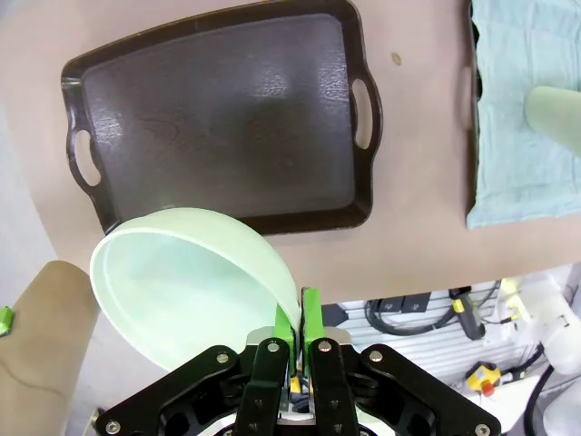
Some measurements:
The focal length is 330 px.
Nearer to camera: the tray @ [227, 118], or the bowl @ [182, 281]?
The bowl is in front.

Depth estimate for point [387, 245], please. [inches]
18.5 inches, roughly.

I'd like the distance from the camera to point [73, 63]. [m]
It's about 0.334 metres away.

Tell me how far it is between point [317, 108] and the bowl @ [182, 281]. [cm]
approx 28.3 centimetres

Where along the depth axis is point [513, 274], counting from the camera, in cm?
Maybe 48.9 centimetres.

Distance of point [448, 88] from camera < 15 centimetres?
no

